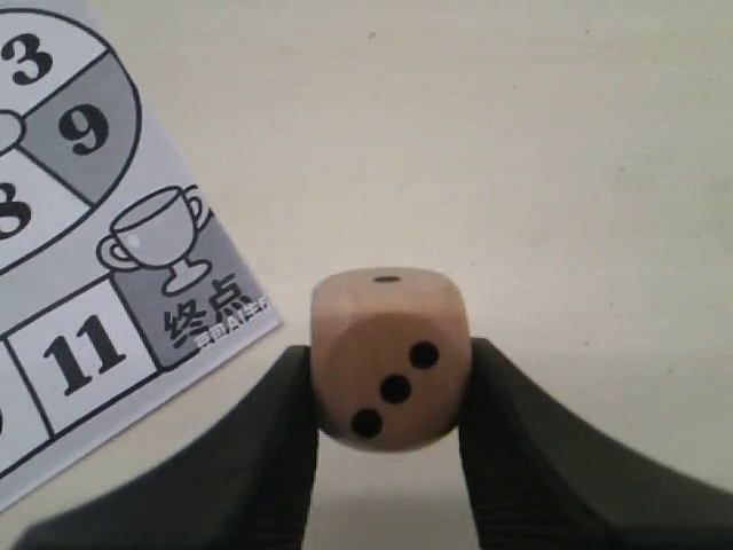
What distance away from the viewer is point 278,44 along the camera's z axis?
0.822ft

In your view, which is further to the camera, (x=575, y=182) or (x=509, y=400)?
(x=575, y=182)

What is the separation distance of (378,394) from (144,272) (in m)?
0.153

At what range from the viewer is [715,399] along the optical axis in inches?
8.63

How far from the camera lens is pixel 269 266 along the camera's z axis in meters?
0.230

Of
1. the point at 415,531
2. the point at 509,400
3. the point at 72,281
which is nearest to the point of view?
the point at 509,400

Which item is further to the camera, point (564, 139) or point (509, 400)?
point (564, 139)

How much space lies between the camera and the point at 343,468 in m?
0.213

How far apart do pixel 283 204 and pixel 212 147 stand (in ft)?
0.130

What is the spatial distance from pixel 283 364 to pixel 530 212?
6.24 inches

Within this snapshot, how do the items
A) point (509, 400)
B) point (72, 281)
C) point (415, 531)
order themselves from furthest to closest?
point (72, 281) > point (415, 531) > point (509, 400)

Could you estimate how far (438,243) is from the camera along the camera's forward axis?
232mm

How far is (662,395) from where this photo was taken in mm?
220

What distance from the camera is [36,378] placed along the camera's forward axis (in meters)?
0.221

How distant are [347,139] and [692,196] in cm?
14.5

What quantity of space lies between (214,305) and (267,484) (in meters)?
0.161

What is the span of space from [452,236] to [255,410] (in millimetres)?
157

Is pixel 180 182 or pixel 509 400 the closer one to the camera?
pixel 509 400

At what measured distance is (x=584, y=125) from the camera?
24.3cm

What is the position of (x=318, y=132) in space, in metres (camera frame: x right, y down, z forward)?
(-0.020, -0.051, 0.242)

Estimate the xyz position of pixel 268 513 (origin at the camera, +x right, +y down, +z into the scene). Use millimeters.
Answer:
(-12, 33, 72)

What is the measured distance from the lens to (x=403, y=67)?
248mm

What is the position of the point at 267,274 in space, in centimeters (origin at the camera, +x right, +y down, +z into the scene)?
(-4.0, 0.9, 22.9)
